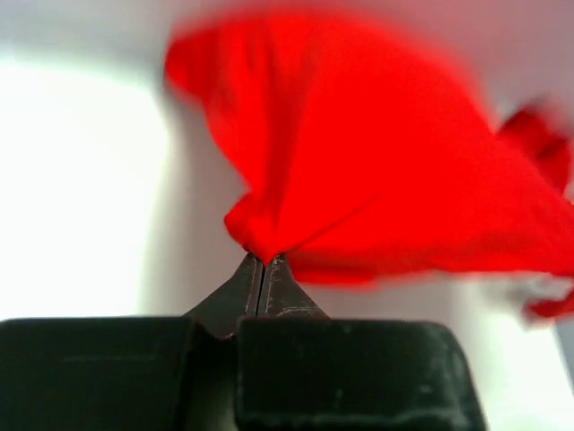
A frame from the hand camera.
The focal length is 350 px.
> the depth at point [334, 357]?
(a) 0.06 m
(b) 0.03 m
(c) 0.09 m
(b) 0.03 m
> Distance of point [57, 267] from camera < 0.8 m?
(a) No
(b) Yes
(b) Yes
> Depth-wise, how much farther is point [115, 145] than point [275, 263]?
(a) 0.19 m
(b) 0.42 m
(c) 0.28 m
(c) 0.28 m
> Point [137, 168] is it farther from camera than point [541, 64]?
(a) No
(b) Yes
(a) No
> Can you tell how far point [112, 259] is from the camera?
(a) 0.19 m
(b) 0.37 m
(c) 0.09 m
(d) 0.05 m
(b) 0.37 m
> Let me check the distance from point [334, 357] to point [541, 64].
(a) 0.74 m
(b) 1.35 m
(c) 0.41 m
(d) 2.43 m
(a) 0.74 m
